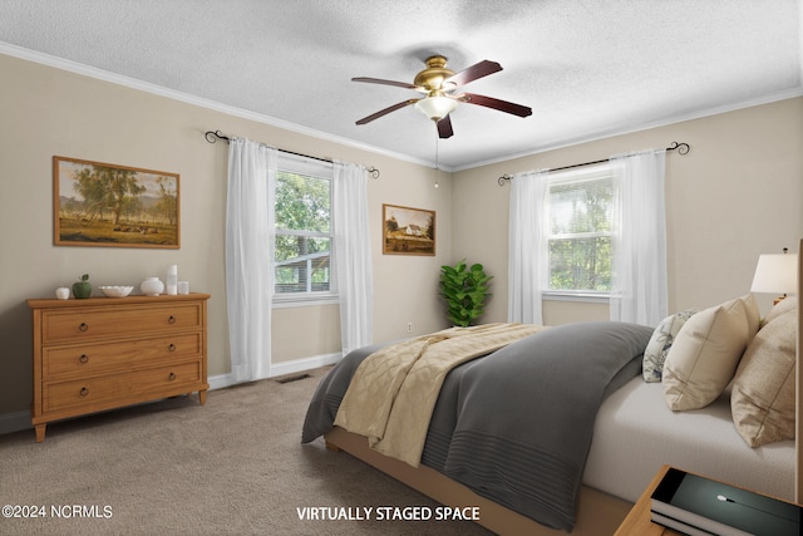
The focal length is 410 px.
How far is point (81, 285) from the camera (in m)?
2.875
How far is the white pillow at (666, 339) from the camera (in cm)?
184.9
